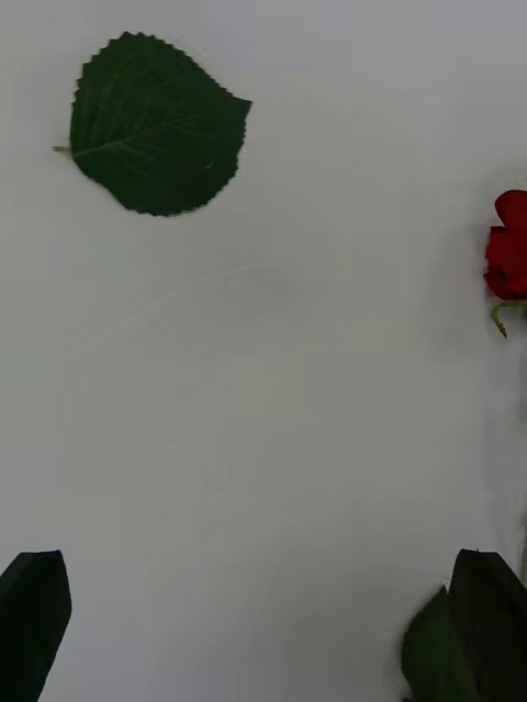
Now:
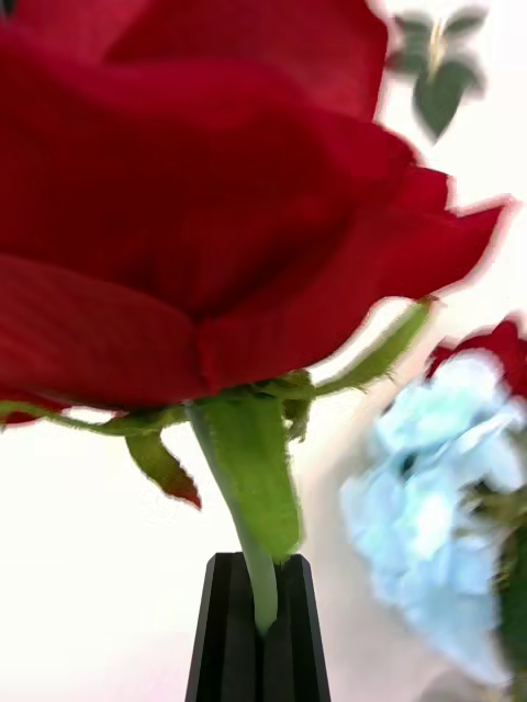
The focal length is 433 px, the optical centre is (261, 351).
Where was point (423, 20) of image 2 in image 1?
out of view
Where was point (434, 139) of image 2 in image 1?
out of view
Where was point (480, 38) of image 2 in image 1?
out of view
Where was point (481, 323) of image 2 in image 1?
out of view
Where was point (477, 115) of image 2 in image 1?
out of view
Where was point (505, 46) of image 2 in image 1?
out of view
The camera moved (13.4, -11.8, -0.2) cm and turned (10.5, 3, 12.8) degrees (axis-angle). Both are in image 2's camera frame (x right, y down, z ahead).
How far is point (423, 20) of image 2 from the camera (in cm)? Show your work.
Same point in image 1: out of view, so can't triangulate
Depth by eye ≈ 44.5 cm
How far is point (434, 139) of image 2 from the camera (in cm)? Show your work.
Same point in image 1: out of view, so can't triangulate
Depth by eye ≈ 41.2 cm
